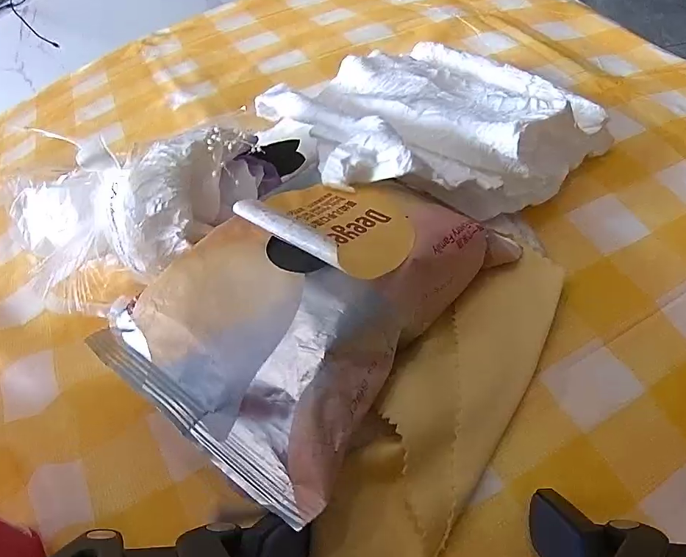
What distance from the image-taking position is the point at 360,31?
0.356m

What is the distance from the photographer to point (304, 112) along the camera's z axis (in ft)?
0.712

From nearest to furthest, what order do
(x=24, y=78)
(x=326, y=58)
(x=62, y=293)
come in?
(x=62, y=293) → (x=326, y=58) → (x=24, y=78)

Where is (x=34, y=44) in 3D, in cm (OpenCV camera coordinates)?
(-84.3, -66.1, 122.0)

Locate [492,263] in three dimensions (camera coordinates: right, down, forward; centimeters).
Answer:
(5.2, -0.6, 18.9)

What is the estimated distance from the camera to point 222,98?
31.3 cm

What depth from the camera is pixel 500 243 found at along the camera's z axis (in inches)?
7.38

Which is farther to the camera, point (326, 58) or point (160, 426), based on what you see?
point (326, 58)

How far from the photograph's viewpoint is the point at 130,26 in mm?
1342

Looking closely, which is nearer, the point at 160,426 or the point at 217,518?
the point at 217,518

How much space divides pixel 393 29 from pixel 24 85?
53.47 inches

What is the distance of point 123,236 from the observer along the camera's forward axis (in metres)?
0.167

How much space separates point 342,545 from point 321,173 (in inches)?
4.61

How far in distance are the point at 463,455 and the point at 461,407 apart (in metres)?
0.015

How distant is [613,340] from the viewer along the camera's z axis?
177 millimetres

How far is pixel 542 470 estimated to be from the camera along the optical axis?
0.150 m

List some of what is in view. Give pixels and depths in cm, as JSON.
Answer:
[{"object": "silver foil pouch", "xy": [272, 350], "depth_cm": 13.6}, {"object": "pale yellow zigzag-edged cloth", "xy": [463, 410], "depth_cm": 15.7}]

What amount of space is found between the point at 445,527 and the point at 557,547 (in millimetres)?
39
